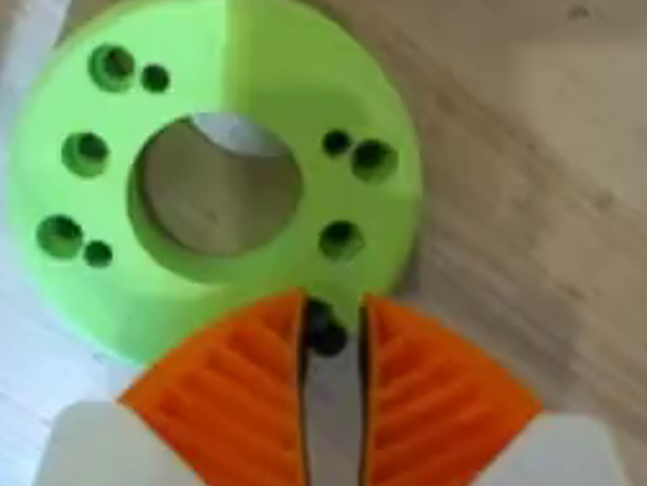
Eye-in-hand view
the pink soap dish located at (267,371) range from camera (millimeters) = can't see any pink soap dish
lime-green dish (x, y) = (216,162)
